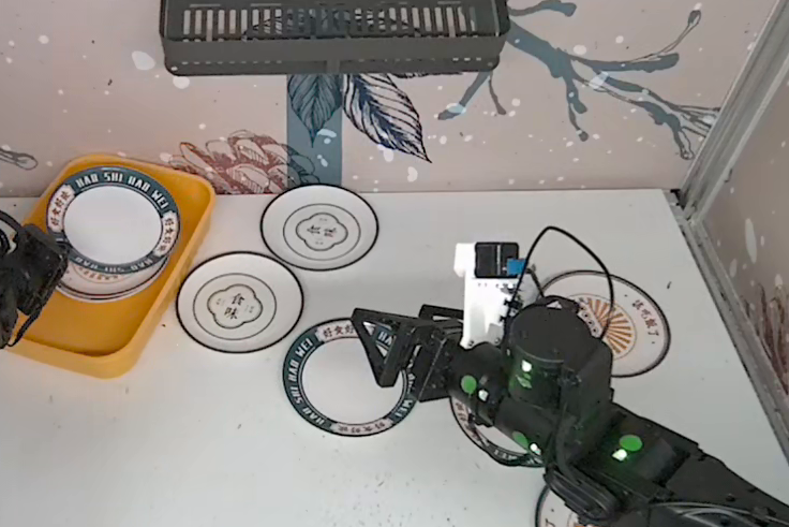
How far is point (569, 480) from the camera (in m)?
0.566
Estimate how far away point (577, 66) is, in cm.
109.2
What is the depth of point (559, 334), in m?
0.570
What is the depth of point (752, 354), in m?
1.101
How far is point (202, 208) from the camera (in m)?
1.129
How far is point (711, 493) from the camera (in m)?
0.525
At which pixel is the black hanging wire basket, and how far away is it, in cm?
(451, 15), 95.4 cm
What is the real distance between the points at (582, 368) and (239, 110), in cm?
73.2
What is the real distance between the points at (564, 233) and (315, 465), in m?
0.502
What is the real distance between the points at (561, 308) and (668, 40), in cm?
67.2
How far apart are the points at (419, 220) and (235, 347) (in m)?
0.368
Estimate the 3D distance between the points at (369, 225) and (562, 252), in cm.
29.0
